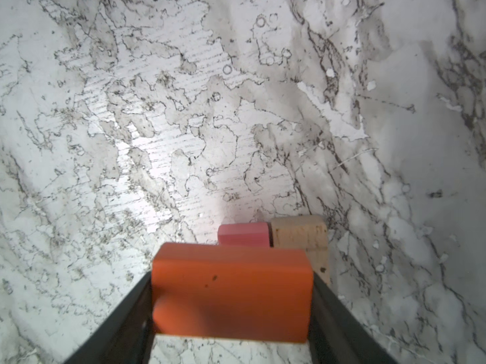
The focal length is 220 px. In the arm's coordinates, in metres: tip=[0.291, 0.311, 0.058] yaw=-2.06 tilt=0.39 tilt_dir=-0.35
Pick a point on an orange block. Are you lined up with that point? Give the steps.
Orange block: pixel (238, 292)
Where the gripper would land: (229, 284)
Gap right in the picture ≈ 0.003 m
Gap up in the picture ≈ 0.004 m
Picture right, in the arm's axes = (cos(yaw), sin(yaw)) = (cos(-2.06), sin(-2.06)) = (-0.470, -0.883)
Picture up, in the arm's axes = (-sin(yaw), cos(yaw)) = (0.883, -0.470)
Move = gap right × picture right + gap up × picture up = 0.003 × (-0.470, -0.883) + 0.004 × (0.883, -0.470) = (0.002, -0.005) m
Target = tip + move = (0.291, 0.311) + (0.002, -0.005) = (0.293, 0.306) m
Distance to move = √(0.002² + (-0.005)²) = 0.005 m
Lined up (within 0.02 m)? 0.005 < 0.02, so yes
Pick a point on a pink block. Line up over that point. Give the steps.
Pink block: pixel (251, 234)
Where the gripper would land: (229, 284)
Gap right in the picture ≈ 0.011 m
Gap up in the picture ≈ 0.008 m
Picture right, in the arm's axes = (cos(yaw), sin(yaw)) = (cos(-2.06), sin(-2.06)) = (-0.470, -0.883)
Picture up, in the arm's axes = (-sin(yaw), cos(yaw)) = (0.883, -0.470)
Move = gap right × picture right + gap up × picture up = 0.011 × (-0.470, -0.883) + 0.008 × (0.883, -0.470) = (0.002, -0.013) m
Target = tip + move = (0.291, 0.311) + (0.002, -0.013) = (0.293, 0.298) m
Distance to move = √(0.002² + (-0.013)²) = 0.013 m
Lined up to begin with (within 0.02 m)? 0.013 < 0.02, so yes
